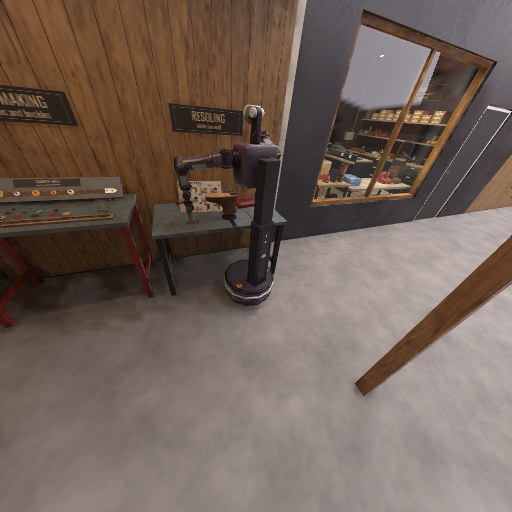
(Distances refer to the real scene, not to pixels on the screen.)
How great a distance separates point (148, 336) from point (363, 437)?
1.747 metres

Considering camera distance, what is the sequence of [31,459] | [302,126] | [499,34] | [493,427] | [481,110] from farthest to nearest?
[481,110], [499,34], [302,126], [493,427], [31,459]

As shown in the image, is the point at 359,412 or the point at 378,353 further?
the point at 378,353

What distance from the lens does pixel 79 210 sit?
1483 mm

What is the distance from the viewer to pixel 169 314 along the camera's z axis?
1.799 m

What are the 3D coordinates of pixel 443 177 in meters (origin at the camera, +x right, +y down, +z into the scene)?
(3.694, -1.547, 3.664)

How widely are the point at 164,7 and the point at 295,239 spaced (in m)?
2.660

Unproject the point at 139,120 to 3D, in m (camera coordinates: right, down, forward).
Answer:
(-0.975, -1.134, 1.557)

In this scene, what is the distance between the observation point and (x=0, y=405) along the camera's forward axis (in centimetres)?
118.4

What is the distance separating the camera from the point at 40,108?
1.325m

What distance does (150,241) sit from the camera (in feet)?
7.224

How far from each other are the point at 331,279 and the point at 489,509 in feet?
5.837

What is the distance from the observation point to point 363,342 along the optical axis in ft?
5.695

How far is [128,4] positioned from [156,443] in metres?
2.773

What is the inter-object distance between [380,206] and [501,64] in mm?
2238

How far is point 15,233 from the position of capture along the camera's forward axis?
1200 millimetres

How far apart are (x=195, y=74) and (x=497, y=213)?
798.9cm

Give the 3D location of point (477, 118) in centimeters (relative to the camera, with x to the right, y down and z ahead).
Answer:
(360.7, -223.9, 302.8)

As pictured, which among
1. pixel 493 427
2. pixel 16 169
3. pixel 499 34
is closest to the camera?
pixel 493 427

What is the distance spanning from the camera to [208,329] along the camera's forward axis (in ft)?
5.610

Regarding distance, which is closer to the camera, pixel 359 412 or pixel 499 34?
pixel 359 412

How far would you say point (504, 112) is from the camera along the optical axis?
10.517ft

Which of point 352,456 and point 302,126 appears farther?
point 302,126
